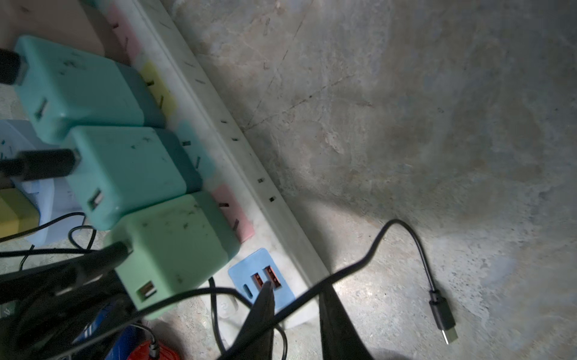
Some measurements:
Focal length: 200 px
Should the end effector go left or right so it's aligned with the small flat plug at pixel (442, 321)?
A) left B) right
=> B)
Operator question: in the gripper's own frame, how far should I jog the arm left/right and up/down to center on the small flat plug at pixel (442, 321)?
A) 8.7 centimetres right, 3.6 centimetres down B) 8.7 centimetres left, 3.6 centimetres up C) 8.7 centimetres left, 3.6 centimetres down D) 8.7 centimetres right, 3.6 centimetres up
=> A)
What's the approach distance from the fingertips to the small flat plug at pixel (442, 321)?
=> 0.9 centimetres.
